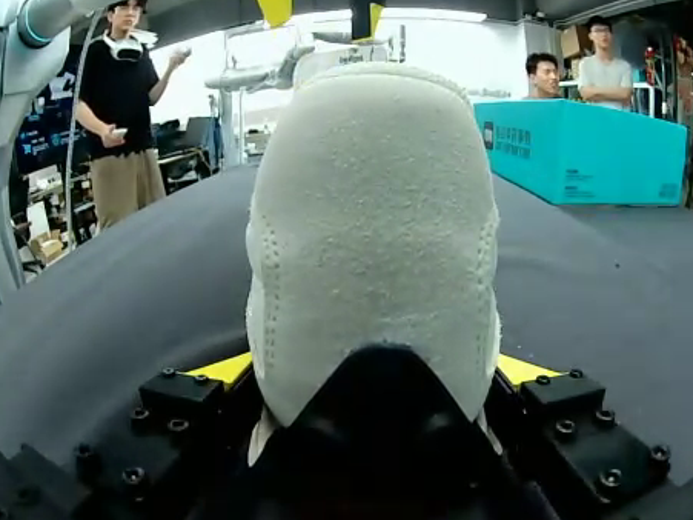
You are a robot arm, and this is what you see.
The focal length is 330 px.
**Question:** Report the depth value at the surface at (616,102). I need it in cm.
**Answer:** roughly 146.2 centimetres

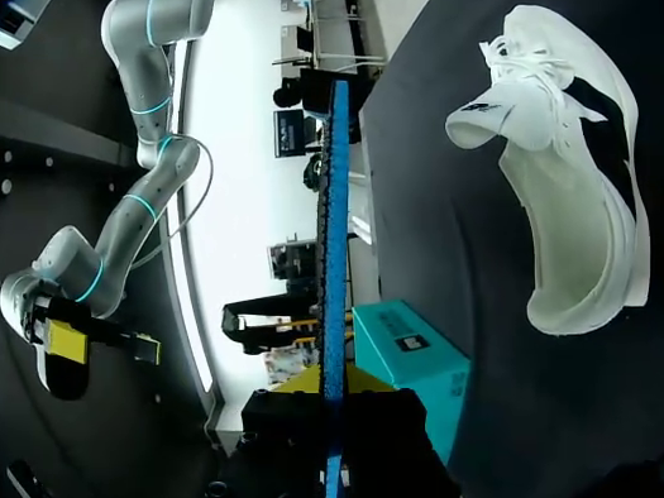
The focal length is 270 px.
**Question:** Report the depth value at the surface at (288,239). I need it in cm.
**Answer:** roughly 315.7 centimetres

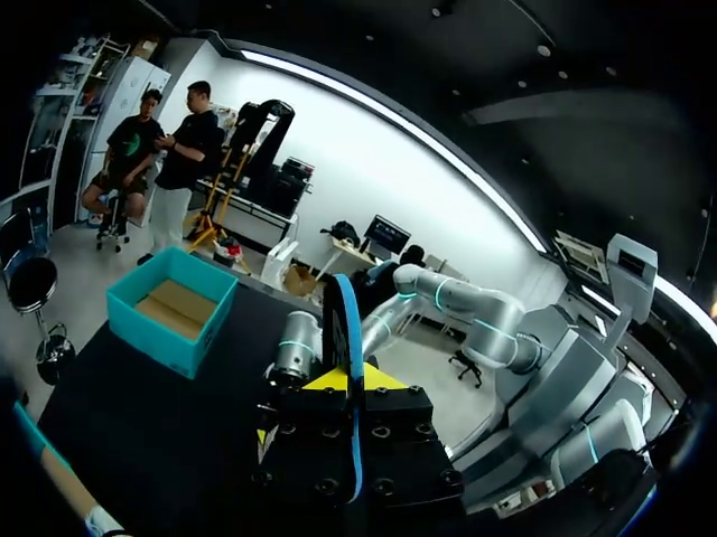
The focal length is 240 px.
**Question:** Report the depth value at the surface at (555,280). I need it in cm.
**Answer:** roughly 378.1 centimetres

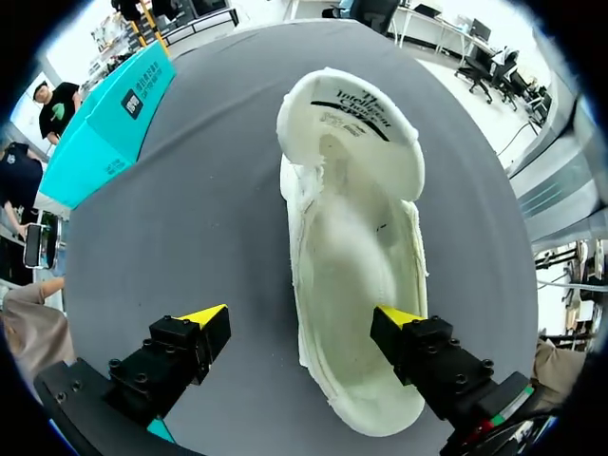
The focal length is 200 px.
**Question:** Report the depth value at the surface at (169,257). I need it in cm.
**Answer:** roughly 19.8 centimetres

